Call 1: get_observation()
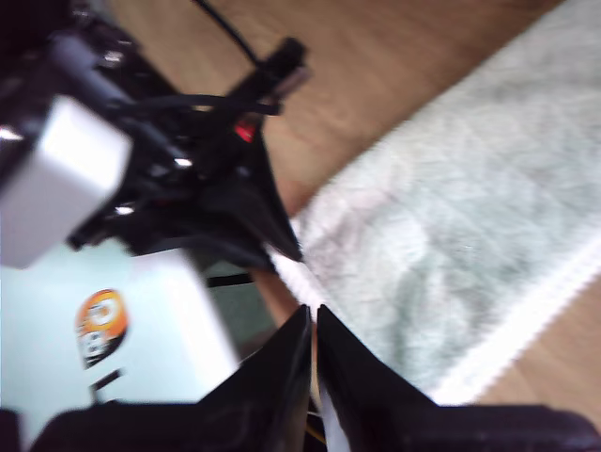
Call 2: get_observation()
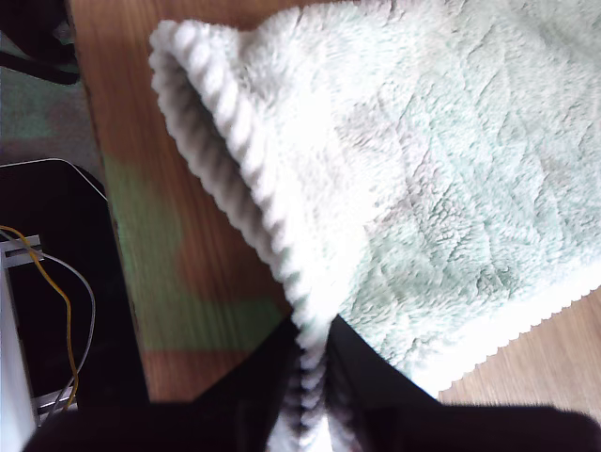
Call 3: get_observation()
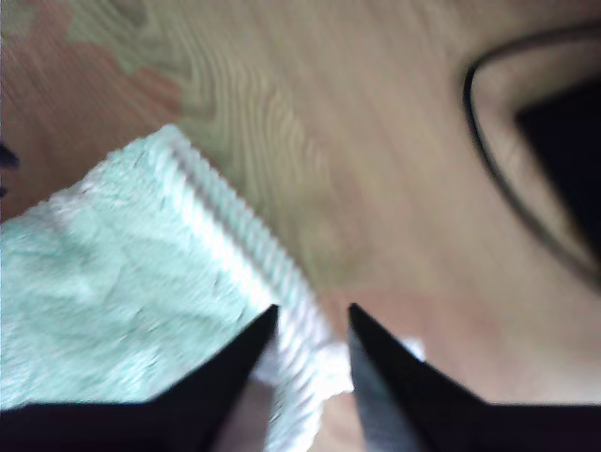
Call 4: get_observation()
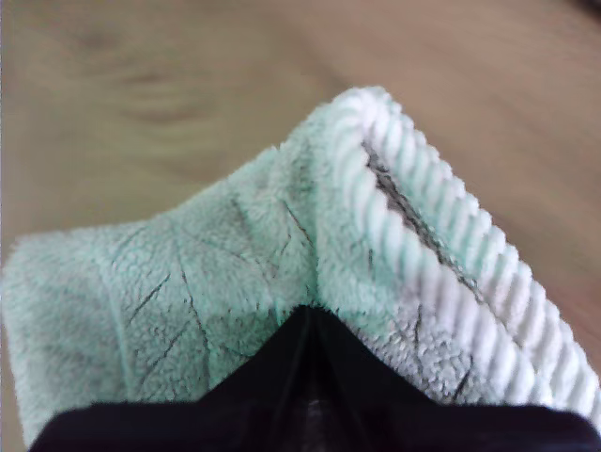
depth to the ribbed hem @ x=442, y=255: 107 mm.
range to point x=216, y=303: 122 mm.
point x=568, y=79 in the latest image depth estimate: 138 mm.
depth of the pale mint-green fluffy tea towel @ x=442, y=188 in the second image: 156 mm.
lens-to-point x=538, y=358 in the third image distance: 221 mm.
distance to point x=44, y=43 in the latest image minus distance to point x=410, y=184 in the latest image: 71 mm.
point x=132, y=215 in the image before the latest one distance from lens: 181 mm.
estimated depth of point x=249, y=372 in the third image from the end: 89 mm.
